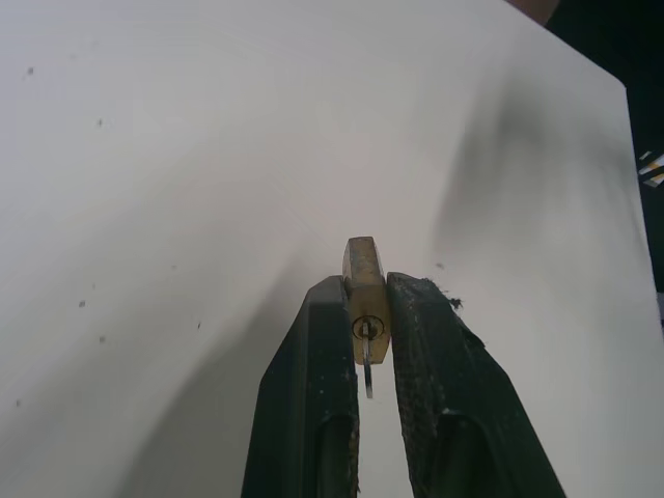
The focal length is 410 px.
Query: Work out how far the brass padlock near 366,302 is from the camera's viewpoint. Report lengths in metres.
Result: about 0.095 m
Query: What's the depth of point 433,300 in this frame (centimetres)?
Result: about 8.1 cm
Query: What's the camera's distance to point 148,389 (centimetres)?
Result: about 11.4 cm
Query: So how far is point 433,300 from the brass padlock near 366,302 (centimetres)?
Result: about 1.9 cm
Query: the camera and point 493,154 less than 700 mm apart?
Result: yes
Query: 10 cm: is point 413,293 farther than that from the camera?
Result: no
